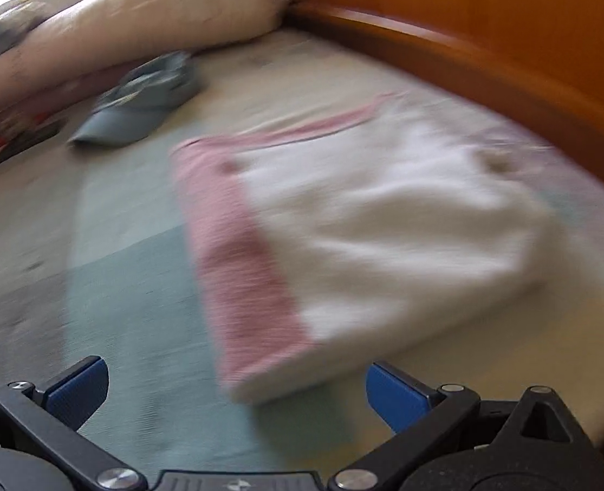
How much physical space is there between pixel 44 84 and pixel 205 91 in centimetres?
39.7

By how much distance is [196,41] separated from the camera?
764 mm

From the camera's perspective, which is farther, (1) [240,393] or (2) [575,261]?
(2) [575,261]

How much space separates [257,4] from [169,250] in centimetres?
69.3

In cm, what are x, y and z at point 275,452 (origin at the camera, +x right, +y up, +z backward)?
(-1.0, -10.4, -18.5)

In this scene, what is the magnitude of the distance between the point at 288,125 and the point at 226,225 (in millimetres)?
253

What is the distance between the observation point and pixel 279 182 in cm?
27.8

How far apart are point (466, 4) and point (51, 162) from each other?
62.8cm

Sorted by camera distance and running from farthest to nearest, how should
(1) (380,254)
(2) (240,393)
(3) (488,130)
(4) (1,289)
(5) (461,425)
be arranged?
1. (3) (488,130)
2. (4) (1,289)
3. (1) (380,254)
4. (2) (240,393)
5. (5) (461,425)

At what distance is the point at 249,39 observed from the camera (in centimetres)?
85.8

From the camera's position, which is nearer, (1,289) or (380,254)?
(380,254)

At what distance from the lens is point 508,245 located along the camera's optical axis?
0.207 meters

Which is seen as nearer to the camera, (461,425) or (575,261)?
(461,425)

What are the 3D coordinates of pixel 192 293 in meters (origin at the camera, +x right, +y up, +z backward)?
(-0.077, -0.034, -0.277)

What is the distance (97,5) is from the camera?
71.2 cm

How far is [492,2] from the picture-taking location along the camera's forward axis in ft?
1.226

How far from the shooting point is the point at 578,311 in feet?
0.710

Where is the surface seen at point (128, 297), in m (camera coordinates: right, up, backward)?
(-0.131, -0.039, -0.286)

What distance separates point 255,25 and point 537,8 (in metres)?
0.626

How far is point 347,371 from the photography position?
0.211 meters

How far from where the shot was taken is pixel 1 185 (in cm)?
51.1

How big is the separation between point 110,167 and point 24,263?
7.03 inches

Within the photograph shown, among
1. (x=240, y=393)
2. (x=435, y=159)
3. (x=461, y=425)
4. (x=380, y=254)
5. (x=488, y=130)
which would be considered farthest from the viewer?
(x=488, y=130)
